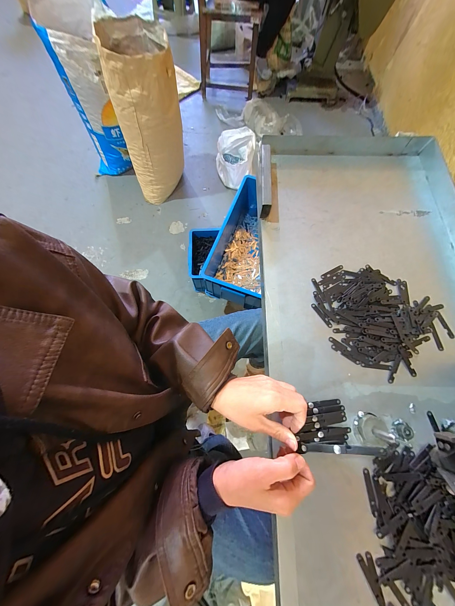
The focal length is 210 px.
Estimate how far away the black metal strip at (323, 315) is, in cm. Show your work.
Endpoints: (312, 303), (332, 327)
Actual size: about 5.5 cm
Apparent size = sqrt((332 - 312)^2 + (327 - 303)^2) = 31 px
Depth = focal length * actual size / apparent size = 210 * 5.5 / 31 = 37.3 cm
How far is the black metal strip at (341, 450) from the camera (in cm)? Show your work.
Endpoints: (299, 447), (385, 451)
Actual size: about 9.9 cm
Apparent size = sqrt((385 - 299)^2 + (451 - 447)^2) = 86 px
Depth = focal length * actual size / apparent size = 210 * 9.9 / 86 = 24.2 cm
